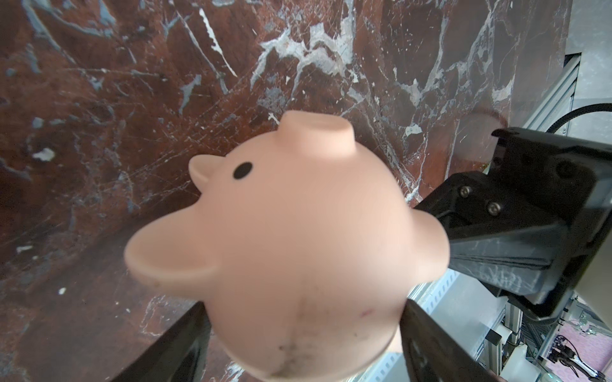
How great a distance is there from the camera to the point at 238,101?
0.129 m

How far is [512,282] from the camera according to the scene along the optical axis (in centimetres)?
12.0

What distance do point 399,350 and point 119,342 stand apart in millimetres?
157

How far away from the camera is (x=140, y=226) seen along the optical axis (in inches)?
4.66

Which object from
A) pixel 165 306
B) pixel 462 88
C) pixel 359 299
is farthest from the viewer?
pixel 462 88

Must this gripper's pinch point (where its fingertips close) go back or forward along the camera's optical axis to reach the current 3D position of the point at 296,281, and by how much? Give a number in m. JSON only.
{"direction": "back", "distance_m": 0.033}

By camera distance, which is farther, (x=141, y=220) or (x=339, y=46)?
(x=339, y=46)

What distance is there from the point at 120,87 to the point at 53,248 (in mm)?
79

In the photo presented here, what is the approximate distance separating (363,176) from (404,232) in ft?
0.079

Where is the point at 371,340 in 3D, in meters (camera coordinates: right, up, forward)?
(0.023, -0.048, 0.073)

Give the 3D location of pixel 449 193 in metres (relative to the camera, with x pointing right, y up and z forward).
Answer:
(0.099, -0.002, 0.147)

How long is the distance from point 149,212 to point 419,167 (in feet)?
0.815

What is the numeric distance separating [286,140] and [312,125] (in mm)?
10

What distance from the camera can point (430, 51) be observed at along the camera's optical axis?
7.99 inches

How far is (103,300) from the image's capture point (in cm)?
11.8

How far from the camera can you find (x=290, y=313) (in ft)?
0.212

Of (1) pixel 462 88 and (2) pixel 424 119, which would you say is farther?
(1) pixel 462 88

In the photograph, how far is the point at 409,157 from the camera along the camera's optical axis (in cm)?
22.6

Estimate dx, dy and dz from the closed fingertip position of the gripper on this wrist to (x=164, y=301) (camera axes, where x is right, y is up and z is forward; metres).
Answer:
(-0.088, -0.016, 0.040)

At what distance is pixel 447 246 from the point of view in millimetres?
84

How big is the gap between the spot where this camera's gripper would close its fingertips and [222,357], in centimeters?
12.0

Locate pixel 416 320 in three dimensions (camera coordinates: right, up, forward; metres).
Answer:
(0.042, -0.046, 0.081)

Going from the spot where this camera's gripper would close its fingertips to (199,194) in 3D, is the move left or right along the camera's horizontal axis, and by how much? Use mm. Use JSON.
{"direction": "left", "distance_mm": 64}

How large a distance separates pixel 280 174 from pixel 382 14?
0.169 metres

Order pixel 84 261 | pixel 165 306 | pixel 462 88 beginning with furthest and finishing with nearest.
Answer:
pixel 462 88 > pixel 165 306 > pixel 84 261

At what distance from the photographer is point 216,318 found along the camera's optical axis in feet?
0.238
